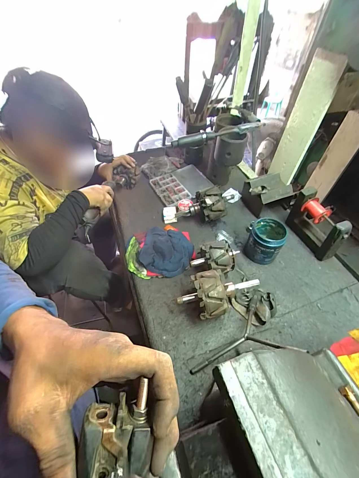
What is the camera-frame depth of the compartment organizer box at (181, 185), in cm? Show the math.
Opposite edges: (157, 196), (205, 176)
Physical size across the line of sight ≈ 20.1 cm
Apparent size = √((205 - 157)² + (196 - 176)²) = 52 px
Focal length ≈ 220 px
Depth = focal length × physical size / apparent size = 220 × 20.1 / 52 = 85.0 cm
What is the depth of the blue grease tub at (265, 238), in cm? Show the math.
Opposite edges: (265, 217), (265, 264)
Physical size across the line of sight ≈ 13.2 cm
Apparent size = 264 - 217 = 47 px
Depth = focal length × physical size / apparent size = 220 × 13.2 / 47 = 61.8 cm
